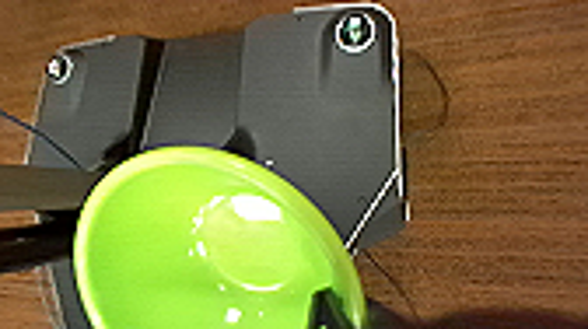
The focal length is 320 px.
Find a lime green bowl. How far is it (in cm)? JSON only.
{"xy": [208, 250], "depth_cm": 16.4}
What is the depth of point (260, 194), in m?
0.152
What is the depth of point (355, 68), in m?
0.444
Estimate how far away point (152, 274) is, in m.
0.151
